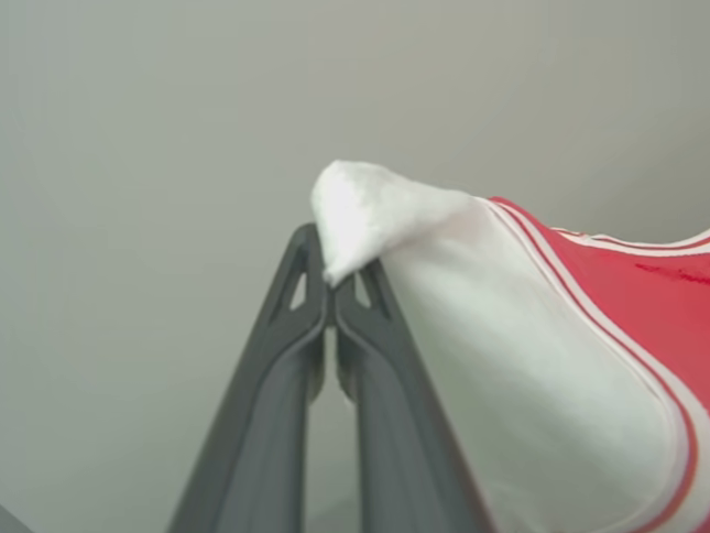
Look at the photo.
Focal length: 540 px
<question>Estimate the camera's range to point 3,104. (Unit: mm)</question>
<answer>361</answer>
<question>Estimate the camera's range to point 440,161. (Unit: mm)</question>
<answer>506</answer>
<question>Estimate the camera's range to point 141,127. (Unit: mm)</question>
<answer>402</answer>
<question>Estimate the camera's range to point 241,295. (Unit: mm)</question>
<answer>501</answer>
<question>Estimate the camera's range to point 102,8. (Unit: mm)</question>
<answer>355</answer>
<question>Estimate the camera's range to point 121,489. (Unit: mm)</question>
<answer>564</answer>
